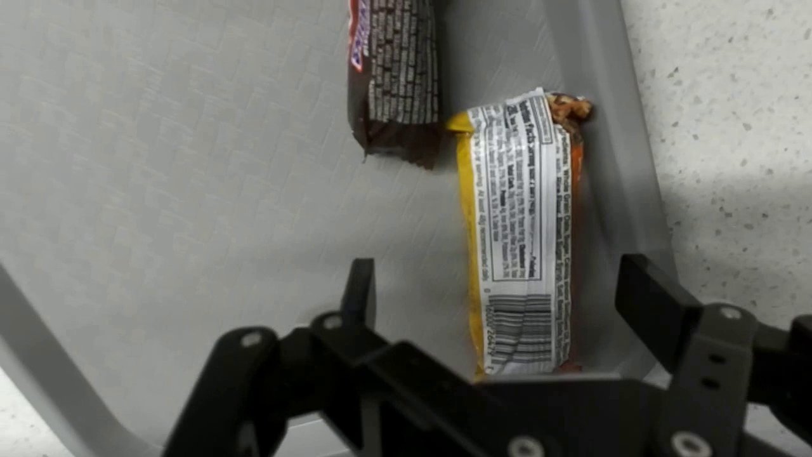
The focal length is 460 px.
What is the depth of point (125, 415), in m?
0.250
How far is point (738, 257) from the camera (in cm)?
19.2
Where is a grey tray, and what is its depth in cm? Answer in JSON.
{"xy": [221, 191], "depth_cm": 19.7}
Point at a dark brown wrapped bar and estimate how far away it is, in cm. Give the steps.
Location: (403, 69)
Edges: (347, 84), (440, 84)
Size in the image = 440 - 347 = 93 px
Actual size ≈ 3.2 cm
Depth = focal length * actual size / size in the image = 460 * 3.2 / 93 = 15.8 cm
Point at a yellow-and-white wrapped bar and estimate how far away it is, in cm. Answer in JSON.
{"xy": [519, 229], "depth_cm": 16.3}
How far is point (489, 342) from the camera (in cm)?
18.4
